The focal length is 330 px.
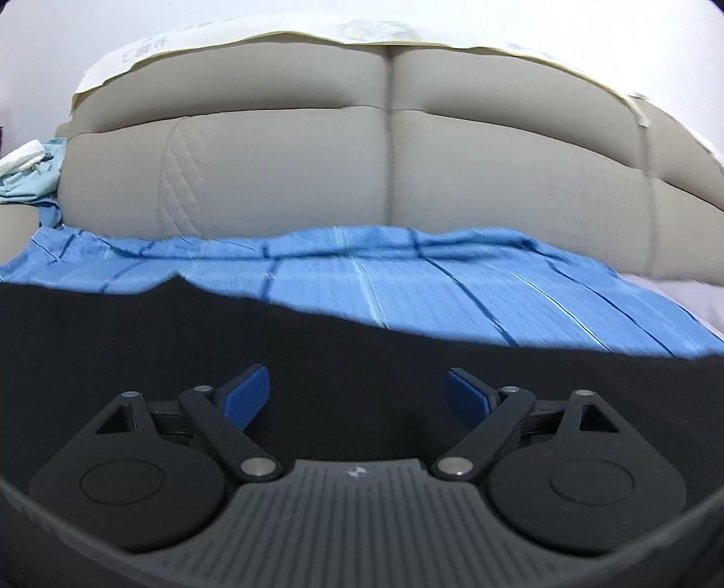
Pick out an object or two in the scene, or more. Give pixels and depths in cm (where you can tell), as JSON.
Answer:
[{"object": "blue cloth", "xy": [430, 290], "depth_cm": 34.3}, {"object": "pants", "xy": [226, 335]}, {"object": "quilted diamond panel", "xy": [181, 181], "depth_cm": 46.0}, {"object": "beige sofa", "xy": [294, 181], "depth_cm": 48.5}]

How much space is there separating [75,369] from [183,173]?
375 mm

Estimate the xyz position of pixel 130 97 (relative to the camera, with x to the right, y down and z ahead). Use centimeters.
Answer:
(-41.9, -35.5, 45.3)

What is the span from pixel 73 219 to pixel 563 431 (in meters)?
0.723

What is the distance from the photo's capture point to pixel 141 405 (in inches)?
2.95

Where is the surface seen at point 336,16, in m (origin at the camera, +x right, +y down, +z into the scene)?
(-0.037, -0.504, 0.478)

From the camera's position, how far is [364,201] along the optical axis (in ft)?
1.666

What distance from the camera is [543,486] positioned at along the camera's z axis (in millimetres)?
46

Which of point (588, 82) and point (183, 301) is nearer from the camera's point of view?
point (183, 301)

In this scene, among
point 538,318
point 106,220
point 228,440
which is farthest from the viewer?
point 106,220

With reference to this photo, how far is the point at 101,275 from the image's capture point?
0.352m

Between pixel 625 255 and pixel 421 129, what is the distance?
1.587 ft

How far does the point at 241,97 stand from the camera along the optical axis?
18.84 inches

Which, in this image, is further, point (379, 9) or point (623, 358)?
point (379, 9)

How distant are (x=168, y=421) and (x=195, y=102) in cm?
57.5

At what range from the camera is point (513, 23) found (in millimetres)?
491

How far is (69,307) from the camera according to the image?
0.780 feet

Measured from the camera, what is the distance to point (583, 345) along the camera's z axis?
248 millimetres
